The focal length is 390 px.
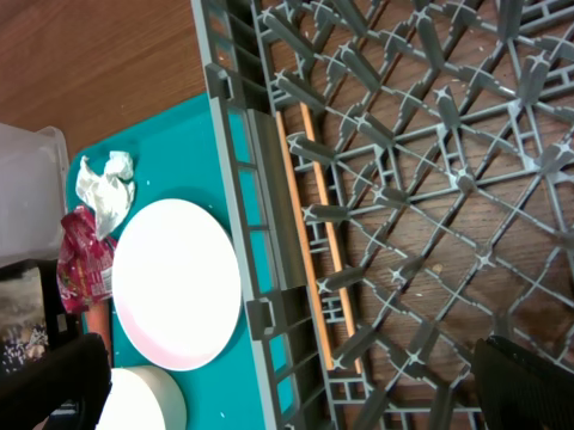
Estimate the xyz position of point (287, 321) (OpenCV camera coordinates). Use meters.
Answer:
(0.001, 0.087, 0.318)

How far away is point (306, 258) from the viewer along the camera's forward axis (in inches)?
13.78

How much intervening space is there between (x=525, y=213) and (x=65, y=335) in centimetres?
55.2

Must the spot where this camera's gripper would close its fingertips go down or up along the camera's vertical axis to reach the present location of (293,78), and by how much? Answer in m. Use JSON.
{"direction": "up", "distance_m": 0.139}

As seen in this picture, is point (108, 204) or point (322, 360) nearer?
point (322, 360)

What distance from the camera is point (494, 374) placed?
86 mm

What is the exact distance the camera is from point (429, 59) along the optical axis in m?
0.294

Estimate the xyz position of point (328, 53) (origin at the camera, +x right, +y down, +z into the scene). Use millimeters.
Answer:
(39, -153, 365)

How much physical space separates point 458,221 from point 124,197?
369 millimetres

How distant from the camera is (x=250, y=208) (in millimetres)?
350

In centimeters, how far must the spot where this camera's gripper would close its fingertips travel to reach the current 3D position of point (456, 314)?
25.1

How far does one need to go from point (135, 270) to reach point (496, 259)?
0.383 meters

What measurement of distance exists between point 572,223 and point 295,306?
21.6 centimetres

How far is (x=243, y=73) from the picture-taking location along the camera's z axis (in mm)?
353

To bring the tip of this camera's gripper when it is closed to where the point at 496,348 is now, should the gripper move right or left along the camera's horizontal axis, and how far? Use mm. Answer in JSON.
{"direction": "right", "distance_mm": 46}

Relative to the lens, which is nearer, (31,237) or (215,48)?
(215,48)

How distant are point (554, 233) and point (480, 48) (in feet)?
0.501

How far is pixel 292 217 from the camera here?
1.160 feet

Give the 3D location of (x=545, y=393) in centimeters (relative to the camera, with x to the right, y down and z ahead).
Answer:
(4.7, 3.2, 6.9)

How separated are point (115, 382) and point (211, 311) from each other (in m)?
0.137

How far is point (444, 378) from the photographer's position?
307mm

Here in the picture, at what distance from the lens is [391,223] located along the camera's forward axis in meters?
0.327

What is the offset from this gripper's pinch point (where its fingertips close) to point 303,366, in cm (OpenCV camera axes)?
(1.2, 9.1, 22.8)

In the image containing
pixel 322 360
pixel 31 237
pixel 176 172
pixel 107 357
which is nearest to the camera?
pixel 107 357

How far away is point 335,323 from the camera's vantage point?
34.7 centimetres

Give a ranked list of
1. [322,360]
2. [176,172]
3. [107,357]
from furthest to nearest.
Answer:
[176,172] > [322,360] > [107,357]

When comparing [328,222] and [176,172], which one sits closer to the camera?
[328,222]
